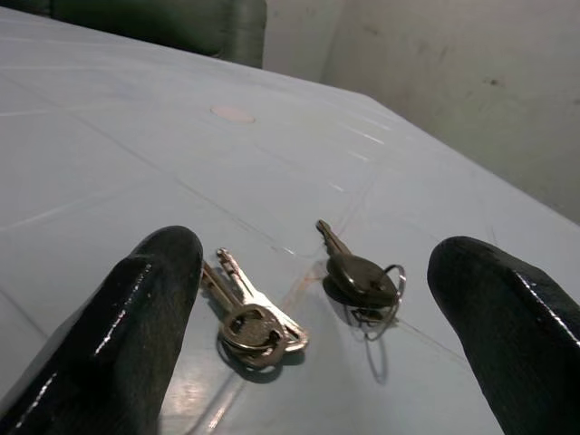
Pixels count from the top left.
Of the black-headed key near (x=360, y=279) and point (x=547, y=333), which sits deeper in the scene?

The black-headed key near (x=360, y=279)

